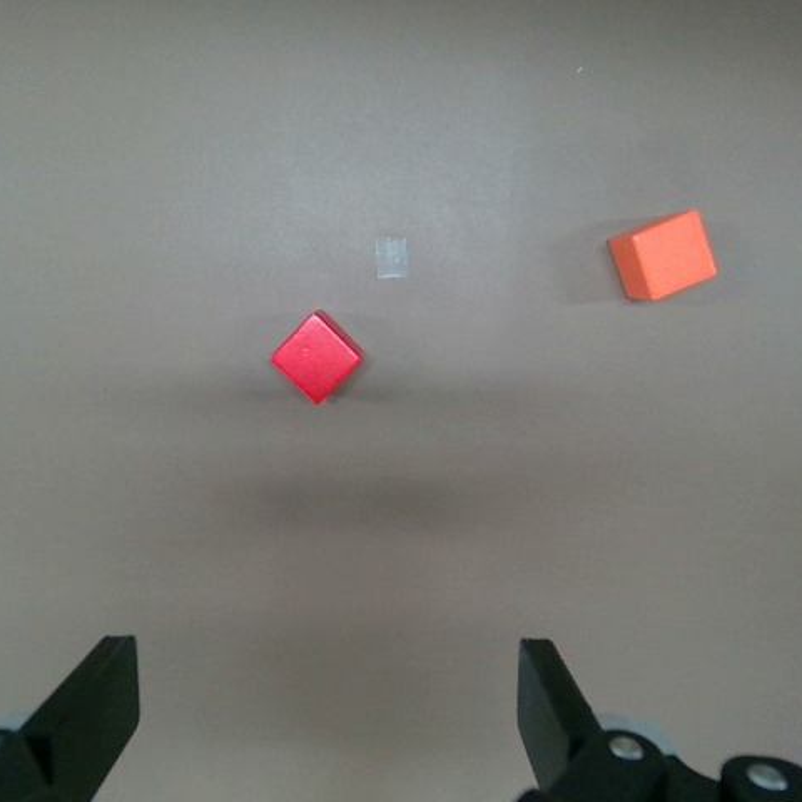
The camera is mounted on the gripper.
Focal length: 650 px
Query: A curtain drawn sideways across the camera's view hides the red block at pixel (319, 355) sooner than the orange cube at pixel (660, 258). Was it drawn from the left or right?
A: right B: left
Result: B
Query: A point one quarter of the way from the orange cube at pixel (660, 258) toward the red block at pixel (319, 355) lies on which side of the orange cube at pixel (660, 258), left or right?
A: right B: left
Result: B
